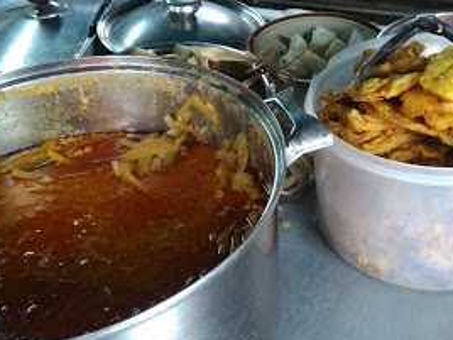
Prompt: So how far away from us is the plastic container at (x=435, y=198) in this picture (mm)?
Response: Looks like 906 mm.

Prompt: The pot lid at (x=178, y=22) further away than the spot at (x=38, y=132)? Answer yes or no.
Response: yes

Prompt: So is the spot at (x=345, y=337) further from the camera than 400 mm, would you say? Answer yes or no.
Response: yes

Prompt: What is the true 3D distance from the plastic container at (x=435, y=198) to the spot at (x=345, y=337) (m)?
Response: Around 0.176 m.

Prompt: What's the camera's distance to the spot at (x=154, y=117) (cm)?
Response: Its depth is about 105.0 cm.

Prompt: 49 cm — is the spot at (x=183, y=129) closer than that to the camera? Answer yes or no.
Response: no

